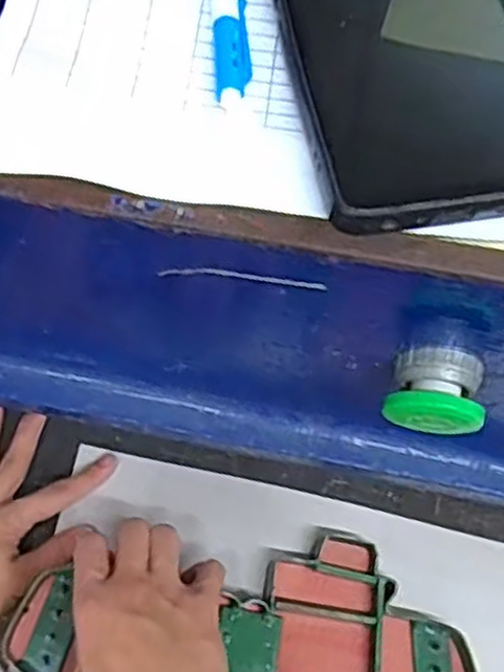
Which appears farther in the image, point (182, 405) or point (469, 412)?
point (182, 405)

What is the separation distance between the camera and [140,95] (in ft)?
0.886

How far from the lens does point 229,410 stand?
430mm

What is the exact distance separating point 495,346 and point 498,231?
0.071 metres

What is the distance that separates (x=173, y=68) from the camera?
27.7 cm

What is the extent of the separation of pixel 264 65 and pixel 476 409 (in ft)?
0.500

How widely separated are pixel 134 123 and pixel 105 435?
33.5cm

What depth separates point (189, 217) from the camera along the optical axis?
25.1cm

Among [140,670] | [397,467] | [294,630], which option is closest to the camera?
[140,670]

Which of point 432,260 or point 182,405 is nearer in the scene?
point 432,260

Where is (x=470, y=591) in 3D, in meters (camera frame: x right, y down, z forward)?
(0.163, 0.191, 0.561)

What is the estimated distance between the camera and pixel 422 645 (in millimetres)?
484

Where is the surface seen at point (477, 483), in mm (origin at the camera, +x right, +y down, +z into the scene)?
(124, 83, 424)

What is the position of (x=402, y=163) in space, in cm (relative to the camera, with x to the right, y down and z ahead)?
(4.7, -5.3, 25.0)

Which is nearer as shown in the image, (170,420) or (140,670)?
(140,670)

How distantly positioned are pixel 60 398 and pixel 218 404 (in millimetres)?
92

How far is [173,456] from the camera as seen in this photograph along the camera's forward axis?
555 millimetres

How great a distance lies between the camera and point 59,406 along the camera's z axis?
43.2 centimetres

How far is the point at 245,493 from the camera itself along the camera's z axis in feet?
1.889

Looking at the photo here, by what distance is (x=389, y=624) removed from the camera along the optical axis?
1.609 feet

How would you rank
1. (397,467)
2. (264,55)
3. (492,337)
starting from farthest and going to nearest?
(397,467), (492,337), (264,55)

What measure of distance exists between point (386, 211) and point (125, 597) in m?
0.264

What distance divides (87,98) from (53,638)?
1.080 feet
